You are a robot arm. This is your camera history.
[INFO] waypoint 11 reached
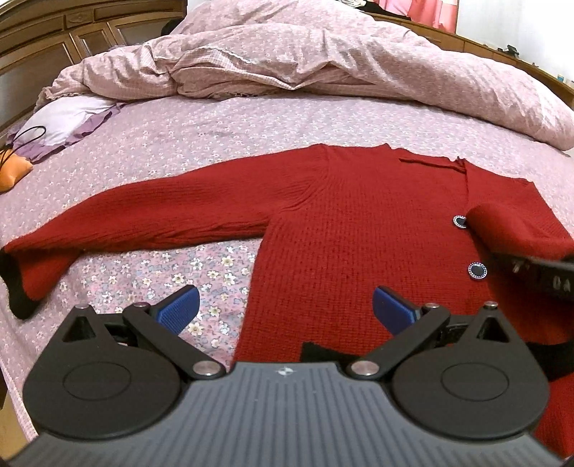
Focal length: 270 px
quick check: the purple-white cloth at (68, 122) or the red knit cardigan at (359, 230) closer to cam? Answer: red knit cardigan
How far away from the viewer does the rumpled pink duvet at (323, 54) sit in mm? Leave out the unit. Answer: 534
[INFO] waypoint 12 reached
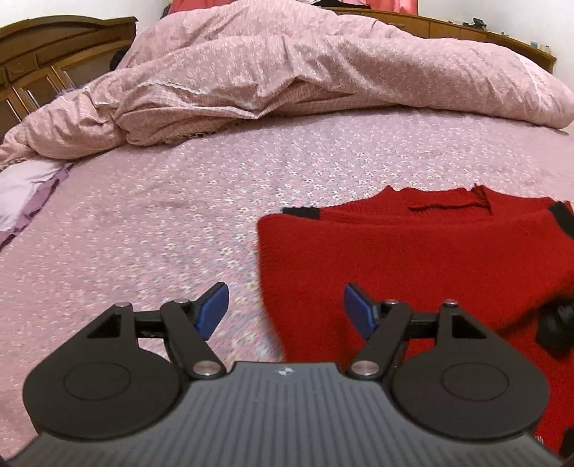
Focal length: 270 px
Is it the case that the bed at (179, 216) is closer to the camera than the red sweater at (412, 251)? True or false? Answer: False
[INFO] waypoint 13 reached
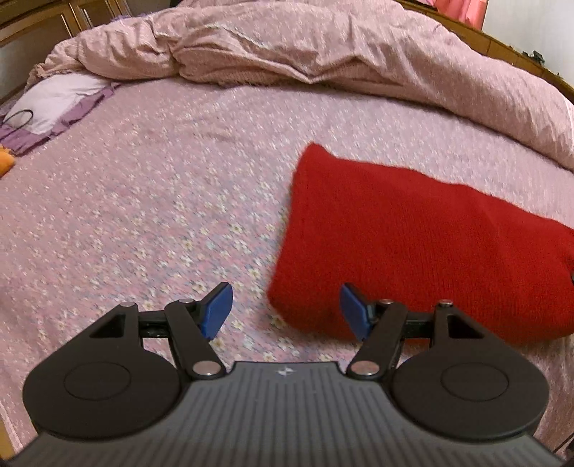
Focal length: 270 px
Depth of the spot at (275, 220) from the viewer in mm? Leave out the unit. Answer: 266
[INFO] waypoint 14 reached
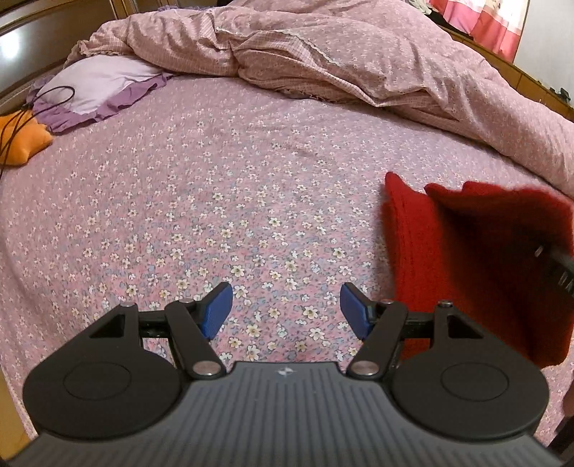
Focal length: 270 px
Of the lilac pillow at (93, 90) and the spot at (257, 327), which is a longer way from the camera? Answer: lilac pillow at (93, 90)
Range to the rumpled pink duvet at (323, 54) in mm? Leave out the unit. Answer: 465
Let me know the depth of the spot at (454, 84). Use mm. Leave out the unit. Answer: 424
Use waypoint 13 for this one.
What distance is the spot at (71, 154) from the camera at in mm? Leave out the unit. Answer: 328
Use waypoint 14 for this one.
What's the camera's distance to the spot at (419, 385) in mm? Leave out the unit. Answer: 49
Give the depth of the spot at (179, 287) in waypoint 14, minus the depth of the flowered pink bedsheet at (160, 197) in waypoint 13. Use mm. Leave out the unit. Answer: -73
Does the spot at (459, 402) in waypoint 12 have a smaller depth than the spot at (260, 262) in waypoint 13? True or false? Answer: True
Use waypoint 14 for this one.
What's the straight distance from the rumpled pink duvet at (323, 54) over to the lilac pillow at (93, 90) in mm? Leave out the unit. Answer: 505
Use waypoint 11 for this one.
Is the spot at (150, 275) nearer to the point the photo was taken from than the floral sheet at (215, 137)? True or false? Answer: True
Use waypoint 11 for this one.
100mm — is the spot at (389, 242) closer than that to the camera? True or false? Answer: False
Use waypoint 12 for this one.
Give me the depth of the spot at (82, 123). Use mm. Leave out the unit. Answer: 458
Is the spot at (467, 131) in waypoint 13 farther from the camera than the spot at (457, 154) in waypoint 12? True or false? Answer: True
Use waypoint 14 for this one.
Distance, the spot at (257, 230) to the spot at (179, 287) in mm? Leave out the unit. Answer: 95
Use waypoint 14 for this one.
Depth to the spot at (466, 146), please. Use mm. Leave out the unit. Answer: 481
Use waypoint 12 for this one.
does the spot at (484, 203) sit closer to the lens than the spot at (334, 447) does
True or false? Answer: False
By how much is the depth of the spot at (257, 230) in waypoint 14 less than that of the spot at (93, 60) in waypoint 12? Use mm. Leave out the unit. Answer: 679
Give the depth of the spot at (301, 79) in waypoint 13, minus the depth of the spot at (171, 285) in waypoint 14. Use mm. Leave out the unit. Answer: 273
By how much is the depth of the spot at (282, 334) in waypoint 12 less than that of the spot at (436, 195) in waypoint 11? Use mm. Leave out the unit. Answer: 134
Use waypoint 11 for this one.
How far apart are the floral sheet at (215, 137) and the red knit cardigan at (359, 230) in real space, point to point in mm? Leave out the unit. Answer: 305
